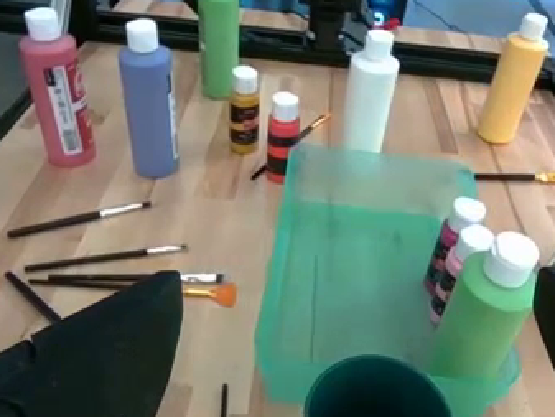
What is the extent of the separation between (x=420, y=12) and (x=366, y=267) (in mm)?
3023

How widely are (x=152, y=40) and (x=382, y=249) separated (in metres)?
0.30

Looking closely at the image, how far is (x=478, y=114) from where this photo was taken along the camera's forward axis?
738 mm

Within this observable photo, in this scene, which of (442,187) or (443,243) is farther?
(442,187)

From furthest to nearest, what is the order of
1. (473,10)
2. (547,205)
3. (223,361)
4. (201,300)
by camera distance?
(473,10), (547,205), (201,300), (223,361)

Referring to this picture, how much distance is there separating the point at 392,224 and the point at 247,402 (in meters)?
0.25

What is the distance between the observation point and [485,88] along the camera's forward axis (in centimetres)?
80.0

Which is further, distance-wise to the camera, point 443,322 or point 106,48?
point 106,48

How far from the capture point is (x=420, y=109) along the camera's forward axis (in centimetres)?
73.6

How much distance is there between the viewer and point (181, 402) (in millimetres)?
400

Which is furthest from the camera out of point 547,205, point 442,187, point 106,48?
point 106,48

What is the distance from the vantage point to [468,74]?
809 millimetres

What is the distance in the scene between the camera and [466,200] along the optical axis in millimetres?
428

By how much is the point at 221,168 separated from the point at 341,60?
31.6 centimetres

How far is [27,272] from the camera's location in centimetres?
48.3

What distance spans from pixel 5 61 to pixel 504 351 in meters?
2.71

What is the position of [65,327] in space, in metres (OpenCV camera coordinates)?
(-0.031, 0.017, 0.080)

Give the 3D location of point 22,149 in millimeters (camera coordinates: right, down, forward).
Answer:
(-282, -66, 615)

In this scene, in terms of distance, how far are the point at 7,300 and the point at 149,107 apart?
8.36 inches

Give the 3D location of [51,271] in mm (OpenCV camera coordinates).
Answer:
(-198, 55, 487)

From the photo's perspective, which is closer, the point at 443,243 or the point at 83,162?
the point at 443,243

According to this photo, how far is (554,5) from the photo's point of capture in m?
3.45

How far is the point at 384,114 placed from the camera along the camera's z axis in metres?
0.57
